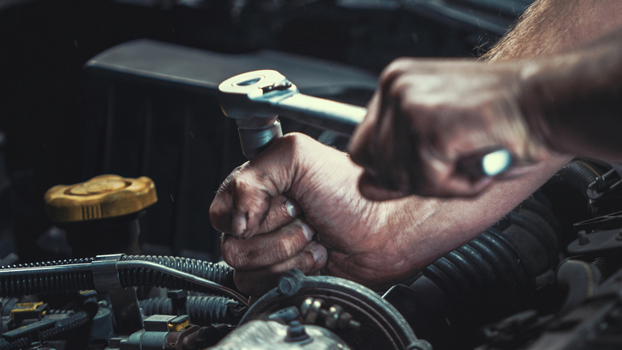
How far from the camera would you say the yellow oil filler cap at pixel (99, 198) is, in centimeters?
roughly 51.2 cm
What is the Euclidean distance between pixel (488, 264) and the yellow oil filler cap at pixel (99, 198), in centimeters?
roughly 29.5 cm
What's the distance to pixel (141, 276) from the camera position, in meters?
roughly 0.422 m
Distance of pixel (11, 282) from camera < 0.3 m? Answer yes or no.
no
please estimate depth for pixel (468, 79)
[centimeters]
roughly 31.3 cm
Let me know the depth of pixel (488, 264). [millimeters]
roughly 420 mm
